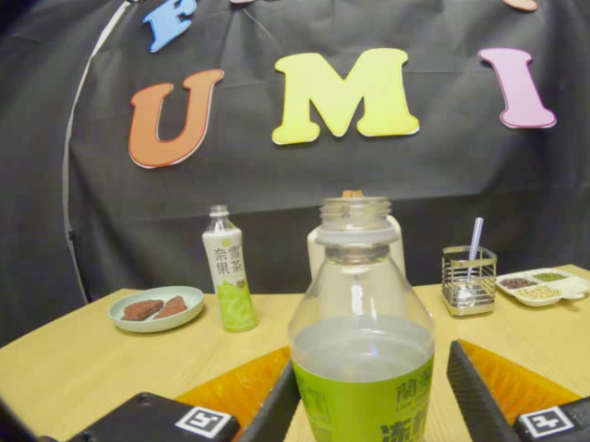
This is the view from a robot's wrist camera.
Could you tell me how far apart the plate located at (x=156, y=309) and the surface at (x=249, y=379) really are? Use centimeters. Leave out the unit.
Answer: 50.8
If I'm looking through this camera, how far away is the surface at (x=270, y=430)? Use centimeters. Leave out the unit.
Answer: 8.4
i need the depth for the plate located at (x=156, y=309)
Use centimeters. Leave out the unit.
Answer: 52.8
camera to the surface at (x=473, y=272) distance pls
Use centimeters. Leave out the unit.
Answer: 37.6
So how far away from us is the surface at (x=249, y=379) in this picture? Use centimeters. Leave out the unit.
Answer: 11.2
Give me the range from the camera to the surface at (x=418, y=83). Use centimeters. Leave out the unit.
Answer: 60.0
